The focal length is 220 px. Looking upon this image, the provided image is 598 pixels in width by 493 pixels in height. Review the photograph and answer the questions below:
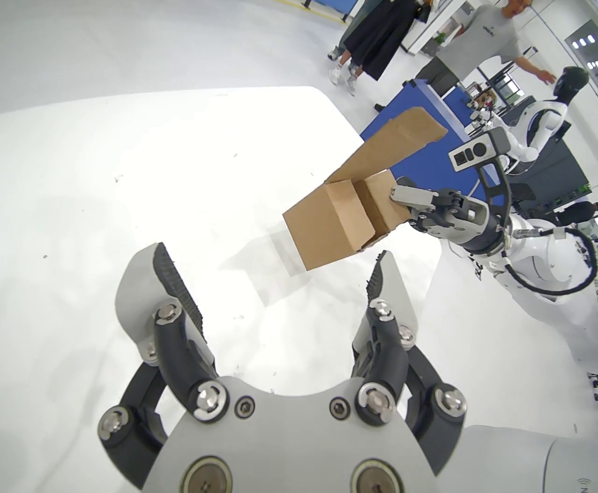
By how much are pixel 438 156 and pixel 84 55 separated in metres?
1.781

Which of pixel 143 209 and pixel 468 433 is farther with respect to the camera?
pixel 468 433

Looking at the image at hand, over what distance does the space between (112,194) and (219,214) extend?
0.123 metres

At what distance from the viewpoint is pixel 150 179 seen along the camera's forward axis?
27.7 cm

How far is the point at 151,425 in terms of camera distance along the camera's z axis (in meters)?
0.067

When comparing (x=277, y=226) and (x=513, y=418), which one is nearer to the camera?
(x=277, y=226)

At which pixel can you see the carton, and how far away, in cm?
[337,228], 24.4 cm

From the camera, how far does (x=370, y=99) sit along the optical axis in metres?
2.844

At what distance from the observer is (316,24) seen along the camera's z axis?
10.112 ft

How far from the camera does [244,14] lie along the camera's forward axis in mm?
2080

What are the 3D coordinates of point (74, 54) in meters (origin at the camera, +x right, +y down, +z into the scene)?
(-1.098, -1.007, 0.994)

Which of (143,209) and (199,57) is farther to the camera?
(199,57)

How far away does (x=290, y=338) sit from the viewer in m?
0.288

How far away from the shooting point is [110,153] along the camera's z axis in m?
0.263

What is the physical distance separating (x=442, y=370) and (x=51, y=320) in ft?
6.322

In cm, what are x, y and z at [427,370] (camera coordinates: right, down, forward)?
(5.0, 4.3, 8.0)

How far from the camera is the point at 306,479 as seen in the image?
0.149ft

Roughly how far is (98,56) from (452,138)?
1754 millimetres
